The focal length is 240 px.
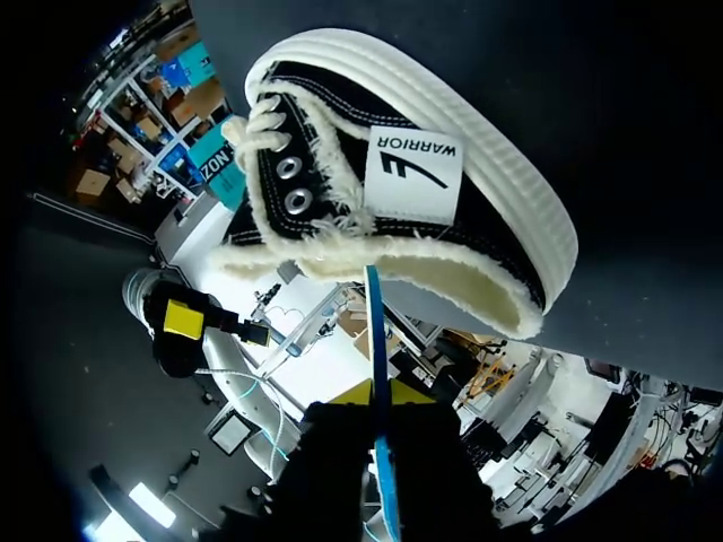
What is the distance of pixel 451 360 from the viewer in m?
2.39

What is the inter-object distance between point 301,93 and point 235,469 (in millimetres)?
3841

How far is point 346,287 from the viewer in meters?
1.47

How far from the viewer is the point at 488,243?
0.264 feet

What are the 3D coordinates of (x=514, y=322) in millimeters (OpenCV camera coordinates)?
(71, 18, 108)

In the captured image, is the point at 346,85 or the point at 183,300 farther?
the point at 183,300

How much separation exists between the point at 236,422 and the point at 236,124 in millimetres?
1845

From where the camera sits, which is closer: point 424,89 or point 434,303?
point 424,89

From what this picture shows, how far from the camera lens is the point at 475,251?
7.9 centimetres

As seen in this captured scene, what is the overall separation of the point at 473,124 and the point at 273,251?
0.316 ft

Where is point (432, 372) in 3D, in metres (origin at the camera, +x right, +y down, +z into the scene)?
(0.663, 1.015, 2.707)

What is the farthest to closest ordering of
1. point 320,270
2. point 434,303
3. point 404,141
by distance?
point 434,303 > point 320,270 > point 404,141

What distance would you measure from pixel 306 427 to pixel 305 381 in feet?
10.07

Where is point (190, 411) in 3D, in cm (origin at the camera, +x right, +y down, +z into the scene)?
(-249.9, 164.5, 210.3)

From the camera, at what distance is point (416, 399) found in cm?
8.1

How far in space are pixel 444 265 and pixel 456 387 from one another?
7.930 feet

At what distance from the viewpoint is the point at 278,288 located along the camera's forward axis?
1.85 meters

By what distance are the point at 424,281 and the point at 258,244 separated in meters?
0.09

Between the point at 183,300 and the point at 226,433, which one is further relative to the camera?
the point at 226,433

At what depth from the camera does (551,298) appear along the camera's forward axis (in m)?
0.09

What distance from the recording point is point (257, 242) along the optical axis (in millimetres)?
82

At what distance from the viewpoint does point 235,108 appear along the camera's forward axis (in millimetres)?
333

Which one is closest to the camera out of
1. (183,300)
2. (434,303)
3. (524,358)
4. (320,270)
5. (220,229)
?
(320,270)
